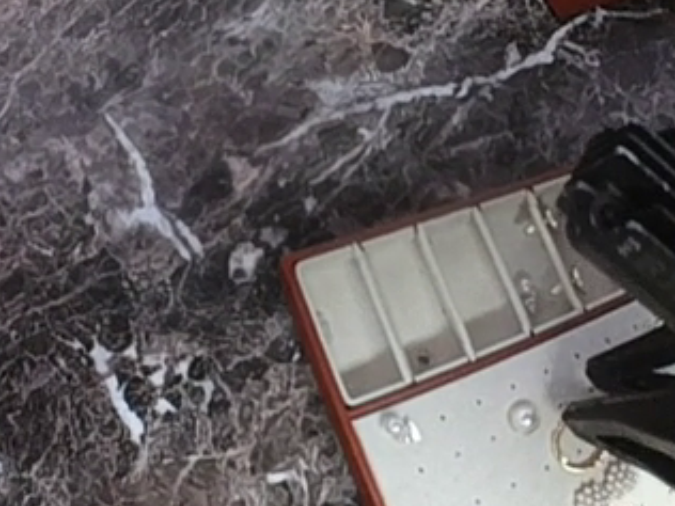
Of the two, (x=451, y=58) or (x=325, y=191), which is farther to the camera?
(x=451, y=58)

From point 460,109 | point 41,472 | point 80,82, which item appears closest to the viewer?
point 41,472

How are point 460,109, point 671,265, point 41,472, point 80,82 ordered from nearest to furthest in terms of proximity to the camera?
point 671,265
point 41,472
point 80,82
point 460,109

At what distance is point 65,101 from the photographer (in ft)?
0.944

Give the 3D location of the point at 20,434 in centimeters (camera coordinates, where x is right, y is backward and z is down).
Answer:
(-11.8, -25.2, 6.9)

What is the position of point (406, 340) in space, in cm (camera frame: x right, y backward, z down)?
(2.5, -26.2, 3.1)

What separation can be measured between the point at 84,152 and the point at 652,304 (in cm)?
22.1

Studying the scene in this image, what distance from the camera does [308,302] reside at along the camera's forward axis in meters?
0.260

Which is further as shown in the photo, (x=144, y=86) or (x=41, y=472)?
(x=144, y=86)

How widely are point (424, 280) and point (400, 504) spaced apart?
8.2 cm

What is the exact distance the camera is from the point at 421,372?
10.15 inches

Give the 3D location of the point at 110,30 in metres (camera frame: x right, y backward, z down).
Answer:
(-0.100, -0.299, -0.094)

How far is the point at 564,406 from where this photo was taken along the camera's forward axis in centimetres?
26.1

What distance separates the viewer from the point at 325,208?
0.961 feet

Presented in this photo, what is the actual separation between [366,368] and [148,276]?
89mm

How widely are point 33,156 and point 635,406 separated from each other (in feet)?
0.789

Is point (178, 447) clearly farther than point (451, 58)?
No

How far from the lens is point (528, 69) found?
0.324 m

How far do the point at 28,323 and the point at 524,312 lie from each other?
0.615 ft

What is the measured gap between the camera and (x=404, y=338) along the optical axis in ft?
0.858

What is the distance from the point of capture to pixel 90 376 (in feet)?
0.859

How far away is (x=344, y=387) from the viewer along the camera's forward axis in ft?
0.833

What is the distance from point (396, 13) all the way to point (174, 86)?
4.19 inches
